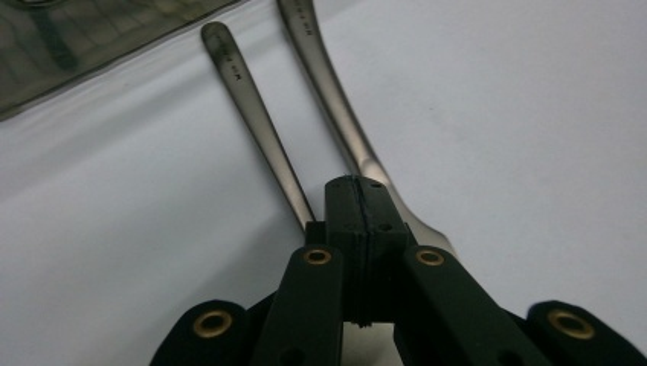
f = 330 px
Prompt: Which sits in front relative to the camera, the point at <160, 243> or the knife located at <336, 115>?
Response: The point at <160, 243>

Prompt: Tell me the distance between the knife located at <336, 115> and the point at <325, 252>. Roughly is fine.
Response: 7 centimetres

Prompt: Please report the distance between the lens and the point at <492, 261>. Roughly is fine.
Response: 12 centimetres

Prompt: At what distance from the camera does the point at <45, 44> appear? Roughly is fine.
Response: 11 centimetres

